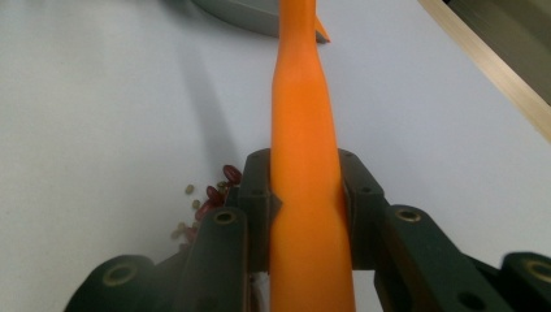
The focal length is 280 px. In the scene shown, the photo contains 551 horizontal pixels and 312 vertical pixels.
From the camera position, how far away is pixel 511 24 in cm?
118.0

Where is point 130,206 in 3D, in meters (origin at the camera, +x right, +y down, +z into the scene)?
(-0.077, 0.027, 0.151)

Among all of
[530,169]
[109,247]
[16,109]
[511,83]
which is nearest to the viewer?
[109,247]

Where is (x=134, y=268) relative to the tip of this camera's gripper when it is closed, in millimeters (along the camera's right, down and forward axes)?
(-39, 16, -52)

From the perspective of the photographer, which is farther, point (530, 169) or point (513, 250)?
point (530, 169)

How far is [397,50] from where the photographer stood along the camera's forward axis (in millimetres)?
295

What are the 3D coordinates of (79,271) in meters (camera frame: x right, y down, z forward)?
(-0.091, 0.053, 0.130)

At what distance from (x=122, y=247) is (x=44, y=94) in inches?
4.68

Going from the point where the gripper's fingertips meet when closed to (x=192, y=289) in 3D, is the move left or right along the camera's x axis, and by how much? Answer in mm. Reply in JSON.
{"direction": "left", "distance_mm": 23}

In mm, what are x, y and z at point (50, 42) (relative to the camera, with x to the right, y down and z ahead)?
(-164, -84, 205)

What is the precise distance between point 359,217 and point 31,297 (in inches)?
5.65

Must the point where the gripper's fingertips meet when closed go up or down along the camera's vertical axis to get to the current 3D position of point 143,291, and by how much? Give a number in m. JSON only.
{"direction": "down", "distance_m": 0.018}

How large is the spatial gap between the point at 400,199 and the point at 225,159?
0.392ft

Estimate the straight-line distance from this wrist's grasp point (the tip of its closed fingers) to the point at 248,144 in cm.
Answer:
8.3

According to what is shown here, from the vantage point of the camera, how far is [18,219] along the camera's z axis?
137mm

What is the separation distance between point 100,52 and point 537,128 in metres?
0.418

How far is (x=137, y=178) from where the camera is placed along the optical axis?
0.160 metres

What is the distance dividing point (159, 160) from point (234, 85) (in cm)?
8.4

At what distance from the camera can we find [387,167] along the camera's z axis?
0.202m

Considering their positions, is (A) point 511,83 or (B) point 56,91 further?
(A) point 511,83

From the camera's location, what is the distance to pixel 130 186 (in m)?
0.157

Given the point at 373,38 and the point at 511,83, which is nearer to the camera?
the point at 373,38

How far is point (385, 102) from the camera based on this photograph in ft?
0.796

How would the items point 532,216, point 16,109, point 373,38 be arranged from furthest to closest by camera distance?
point 373,38 → point 532,216 → point 16,109

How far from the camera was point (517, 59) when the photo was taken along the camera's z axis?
3.850ft

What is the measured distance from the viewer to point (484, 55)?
0.368 metres

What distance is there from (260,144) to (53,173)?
119 mm
